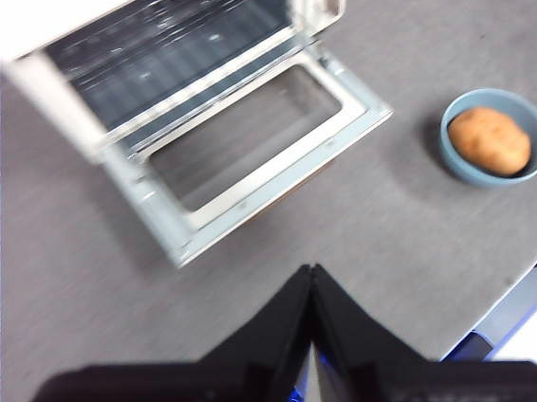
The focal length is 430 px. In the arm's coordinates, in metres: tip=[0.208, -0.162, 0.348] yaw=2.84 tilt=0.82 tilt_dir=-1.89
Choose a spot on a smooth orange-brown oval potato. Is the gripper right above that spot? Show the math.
Smooth orange-brown oval potato: at (486, 135)
Spot straight below the gripper: (307, 376)
Error right in the image ≈ 0.198 m
Error up in the image ≈ 0.244 m
Image right, in the arm's axes = (cos(yaw), sin(yaw)) = (cos(2.84), sin(2.84)) = (-0.955, 0.297)
Image up, in the arm's axes = (-sin(yaw), cos(yaw)) = (-0.297, -0.955)
Move = error right * image right + error up * image up = 0.198 * (-0.955, 0.297) + 0.244 * (-0.297, -0.955) = (-0.262, -0.174) m
Target = tip + move = (0.208, -0.162) + (-0.262, -0.174) = (-0.054, -0.336) m
Length of the move = sqrt((-0.262)^2 + (-0.174)^2) = 0.315 m
Lined up (within 0.02 m)? 0.315 >= 0.02, so no
